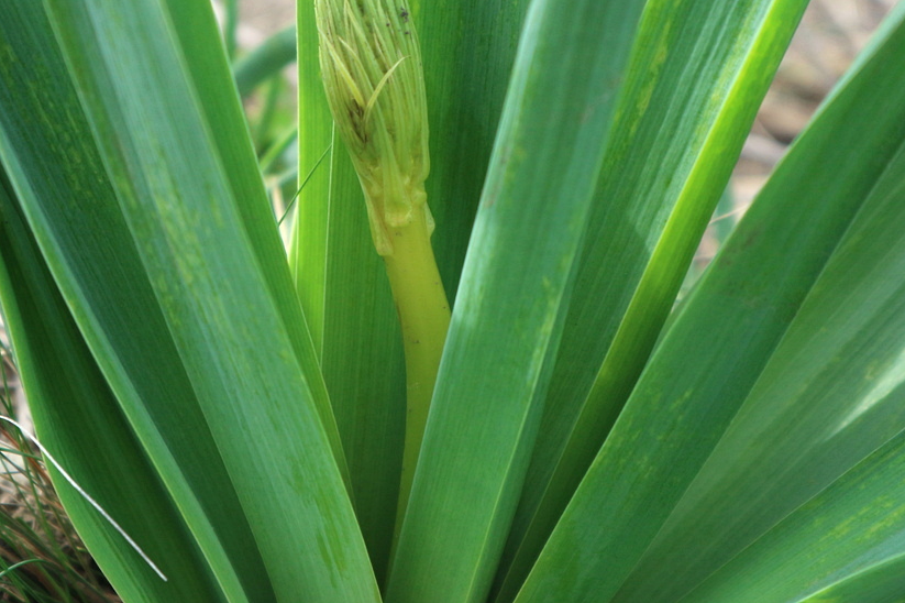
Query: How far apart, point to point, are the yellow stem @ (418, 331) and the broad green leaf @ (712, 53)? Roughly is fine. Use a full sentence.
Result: The estimated distance from the broad green leaf @ (712, 53) to the yellow stem @ (418, 331) is 0.09 metres.
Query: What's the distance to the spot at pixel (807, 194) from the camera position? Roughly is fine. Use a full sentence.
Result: The camera sees the spot at pixel (807, 194) at a depth of 0.28 metres.
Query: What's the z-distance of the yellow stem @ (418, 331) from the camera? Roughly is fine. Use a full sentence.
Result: The estimated depth of the yellow stem @ (418, 331) from the camera is 0.32 metres.
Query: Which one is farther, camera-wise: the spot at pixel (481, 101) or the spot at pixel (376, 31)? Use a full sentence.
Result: Of the spot at pixel (481, 101) and the spot at pixel (376, 31), the more distant from the viewpoint is the spot at pixel (481, 101).
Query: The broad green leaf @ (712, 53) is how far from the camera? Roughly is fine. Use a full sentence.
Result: The distance from the camera to the broad green leaf @ (712, 53) is 0.32 metres.
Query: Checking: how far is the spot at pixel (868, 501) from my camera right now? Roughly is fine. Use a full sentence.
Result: The camera depth at the spot at pixel (868, 501) is 0.29 metres.
